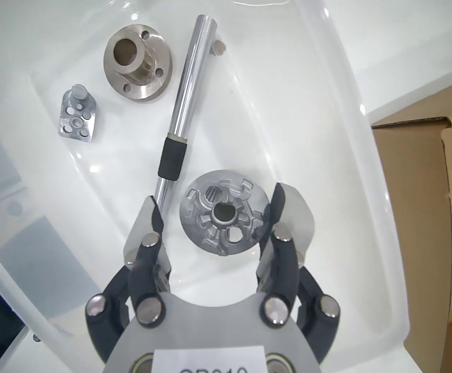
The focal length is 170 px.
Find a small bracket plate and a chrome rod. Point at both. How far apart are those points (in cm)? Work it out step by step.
Small bracket plate: at (78, 113), depth ≈ 14.7 cm
Chrome rod: at (183, 102), depth ≈ 13.3 cm
Gap across the image ≈ 10.0 cm
Depth gap = 14.7 − 13.3 = 1.4 cm
Straight-line distance = √(gap across the image² + depth gap²) = √(10.0² + 1.4²) = 10.1 cm
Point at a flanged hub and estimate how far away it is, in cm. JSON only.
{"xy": [137, 58], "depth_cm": 12.0}
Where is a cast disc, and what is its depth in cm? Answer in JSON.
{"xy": [224, 217], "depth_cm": 12.1}
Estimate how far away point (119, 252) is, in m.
0.188
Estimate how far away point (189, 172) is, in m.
0.164
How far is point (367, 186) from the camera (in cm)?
15.5
